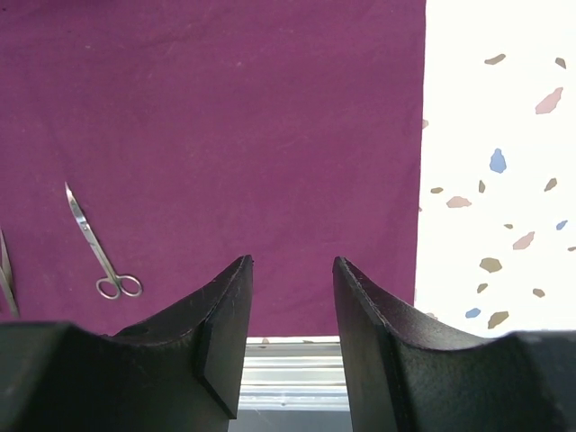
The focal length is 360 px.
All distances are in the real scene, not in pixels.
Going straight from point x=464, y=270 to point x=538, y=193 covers 91 mm.
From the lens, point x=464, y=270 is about 332 mm away.
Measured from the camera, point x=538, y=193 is 292 mm away.
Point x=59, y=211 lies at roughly 345 mm from the camera.
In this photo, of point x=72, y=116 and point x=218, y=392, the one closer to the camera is point x=218, y=392.
